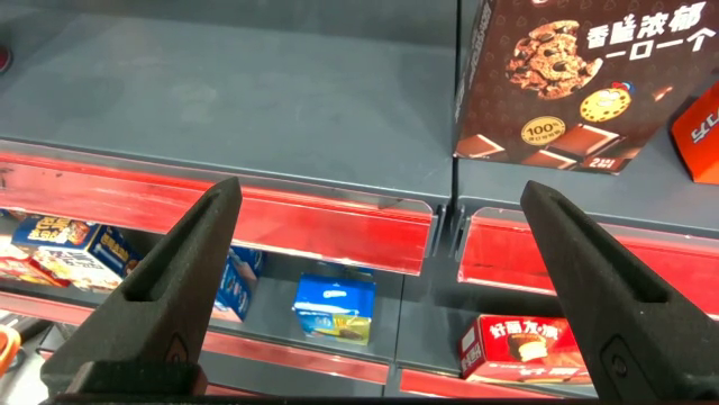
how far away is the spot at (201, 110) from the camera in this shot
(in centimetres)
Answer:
23.8 cm
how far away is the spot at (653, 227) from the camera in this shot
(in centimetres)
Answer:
18.5 cm
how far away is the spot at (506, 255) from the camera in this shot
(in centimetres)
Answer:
19.8 cm
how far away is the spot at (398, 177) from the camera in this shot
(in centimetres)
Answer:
20.6 cm
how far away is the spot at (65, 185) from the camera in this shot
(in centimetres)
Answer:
22.4 cm
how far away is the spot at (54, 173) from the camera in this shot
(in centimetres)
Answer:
22.0 cm
